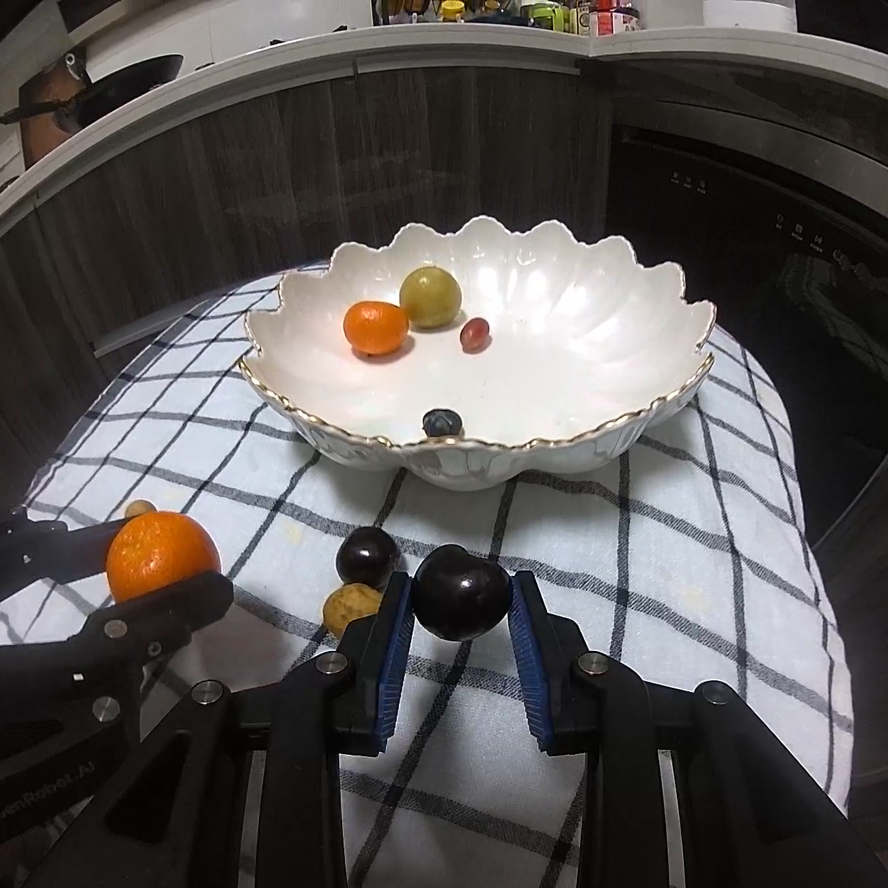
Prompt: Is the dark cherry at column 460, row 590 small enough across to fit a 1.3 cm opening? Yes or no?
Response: No

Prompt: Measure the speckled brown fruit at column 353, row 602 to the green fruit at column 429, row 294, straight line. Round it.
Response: Around 23 cm

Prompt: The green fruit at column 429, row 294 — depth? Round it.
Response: Around 29 cm

